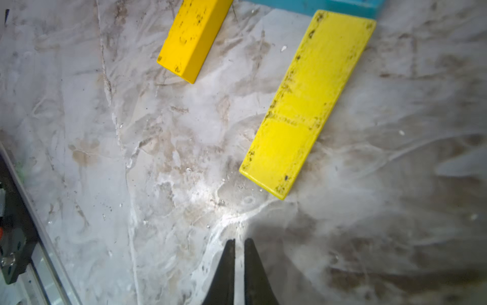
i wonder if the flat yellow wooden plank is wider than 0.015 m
Yes
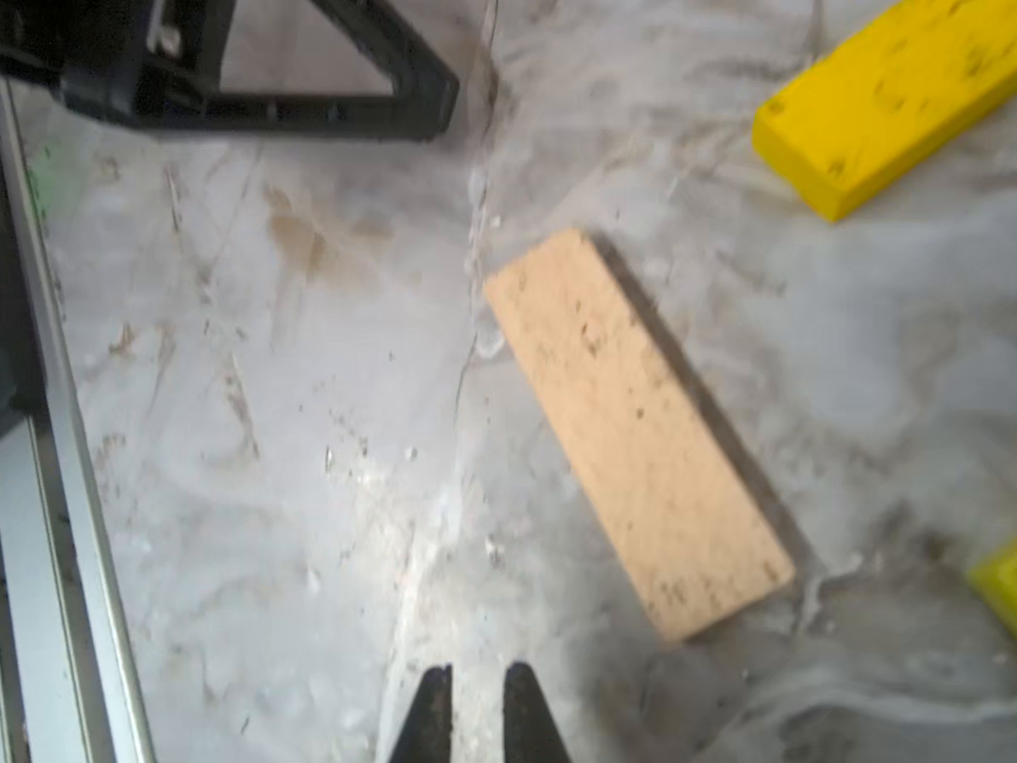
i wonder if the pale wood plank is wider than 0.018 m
Yes
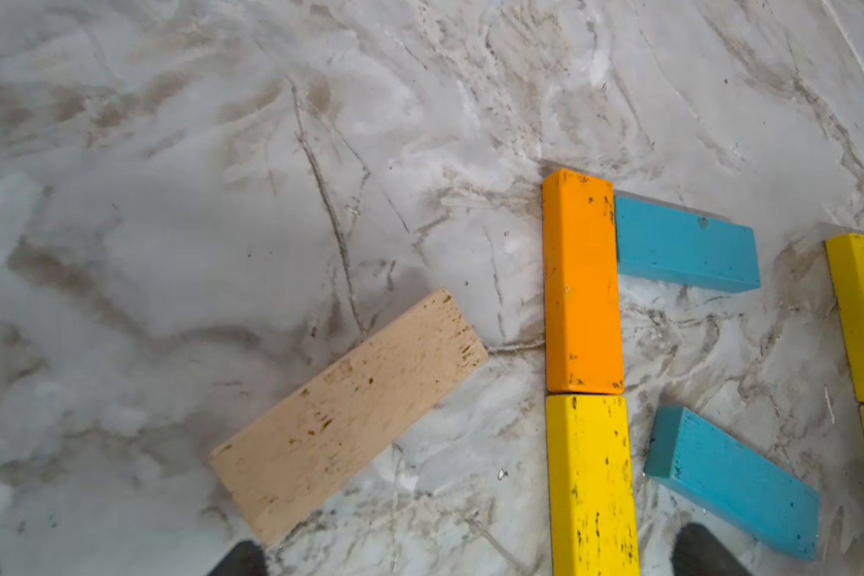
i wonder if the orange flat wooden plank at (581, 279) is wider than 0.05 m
No
